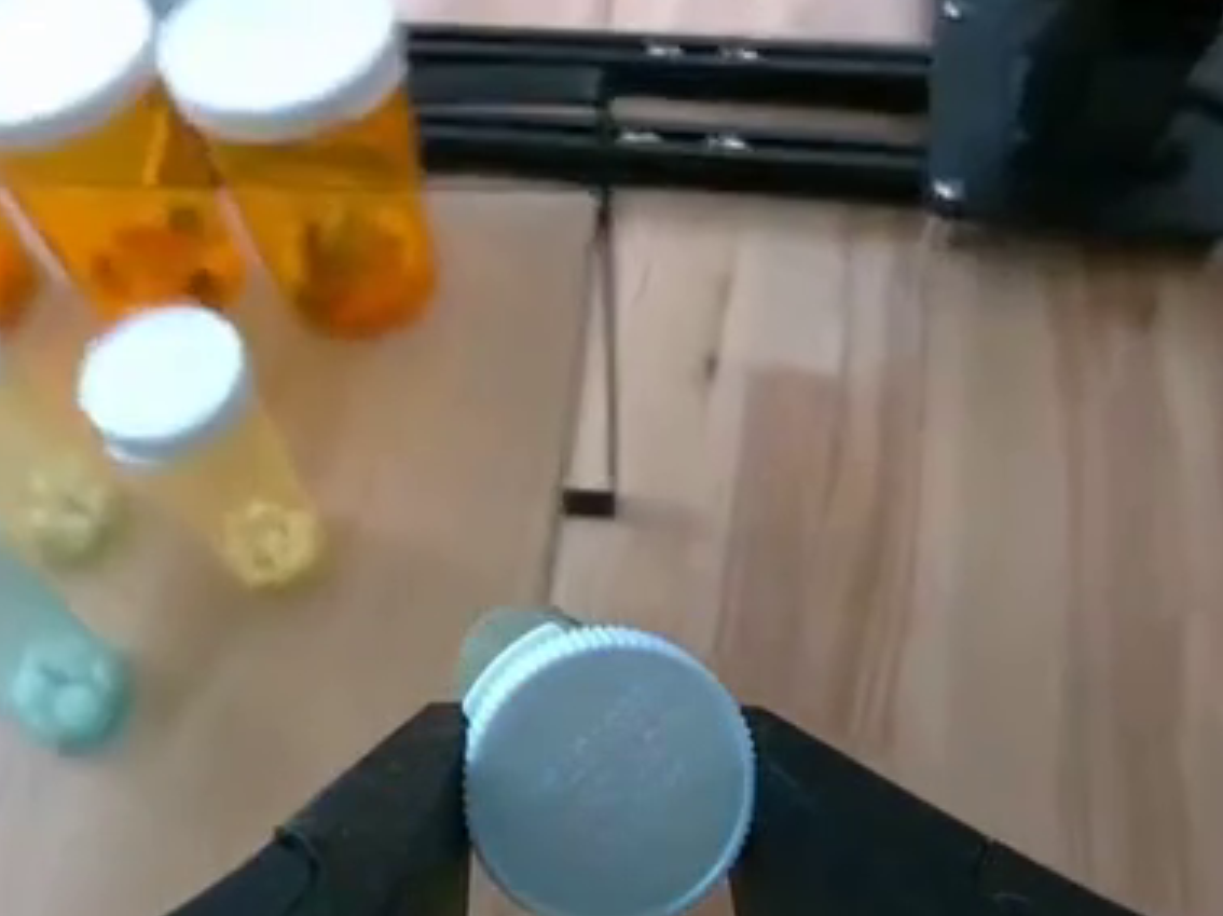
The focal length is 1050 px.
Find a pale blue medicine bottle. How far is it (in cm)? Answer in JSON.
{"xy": [606, 771], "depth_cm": 9.2}
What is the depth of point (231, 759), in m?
0.195
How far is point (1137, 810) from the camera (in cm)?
31.3
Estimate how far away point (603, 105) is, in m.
0.451
